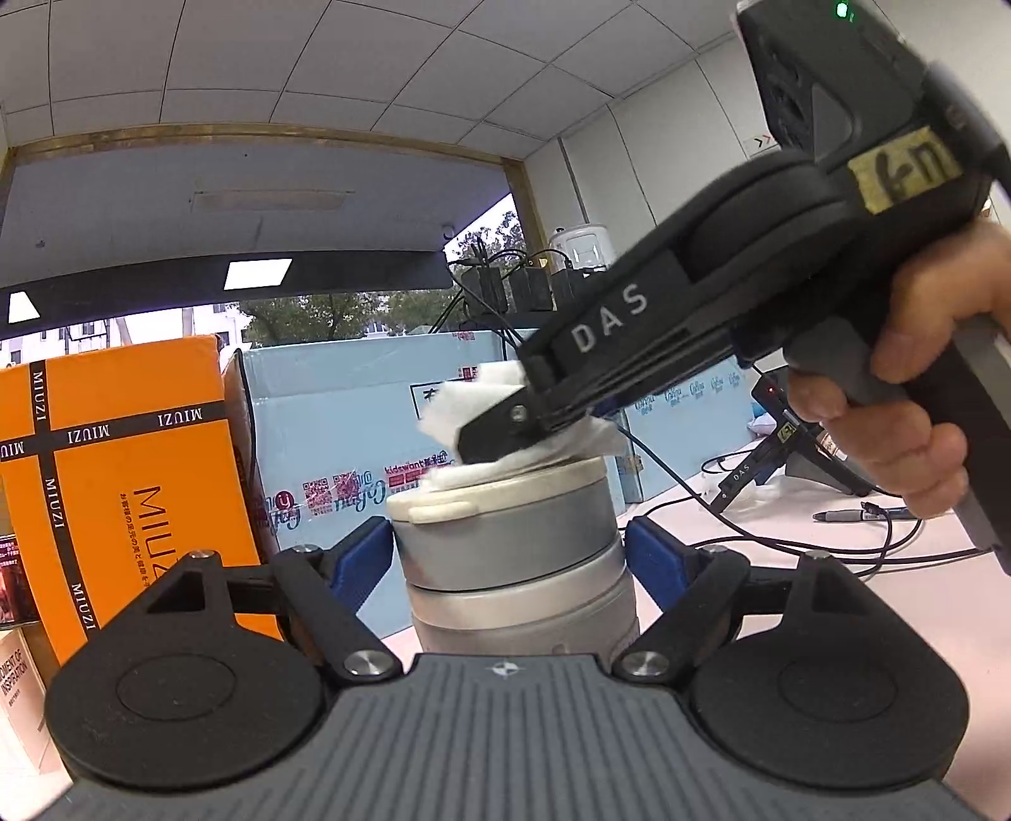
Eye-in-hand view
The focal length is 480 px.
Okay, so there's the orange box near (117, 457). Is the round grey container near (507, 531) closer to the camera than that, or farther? Closer.
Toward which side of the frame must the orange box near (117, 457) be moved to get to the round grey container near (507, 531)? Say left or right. Right.
